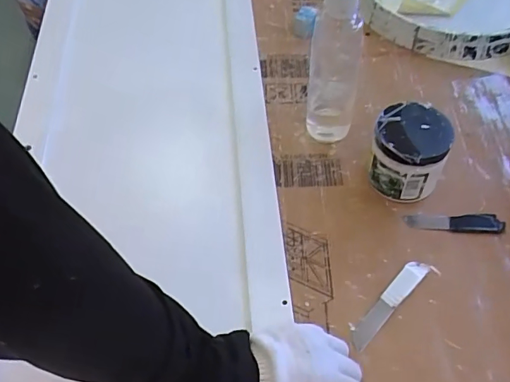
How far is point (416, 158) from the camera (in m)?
0.48
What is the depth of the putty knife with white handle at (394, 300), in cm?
46.7
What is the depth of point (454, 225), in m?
0.52
